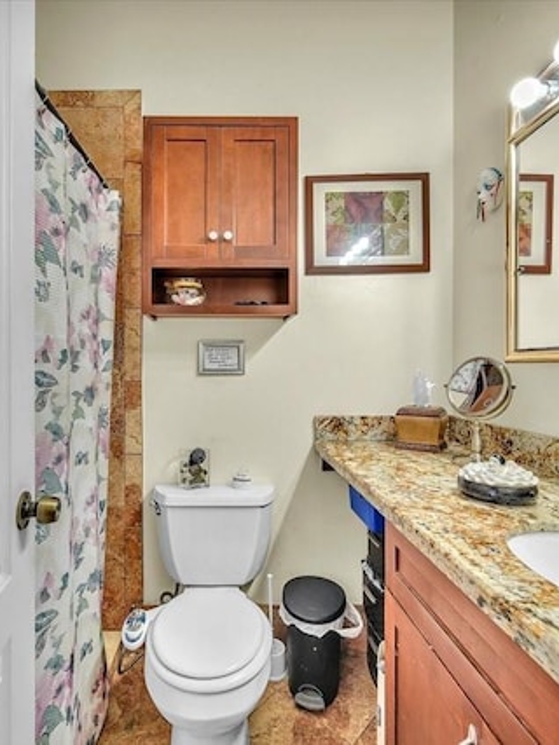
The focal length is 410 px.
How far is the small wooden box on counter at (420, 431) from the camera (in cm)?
150.8
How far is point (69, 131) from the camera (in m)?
0.908
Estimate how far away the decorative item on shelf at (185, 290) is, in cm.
161.0
